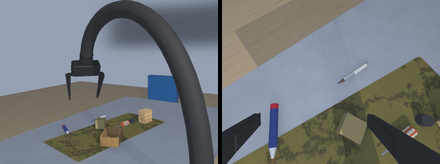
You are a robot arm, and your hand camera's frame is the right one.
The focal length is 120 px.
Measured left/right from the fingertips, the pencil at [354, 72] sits 9 cm right.
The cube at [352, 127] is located 11 cm from the end effector's fingertips.
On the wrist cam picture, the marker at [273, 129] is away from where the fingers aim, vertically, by 7 cm down.
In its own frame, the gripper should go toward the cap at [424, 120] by 21 cm right and 5 cm down.
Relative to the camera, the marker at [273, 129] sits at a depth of 23 cm.
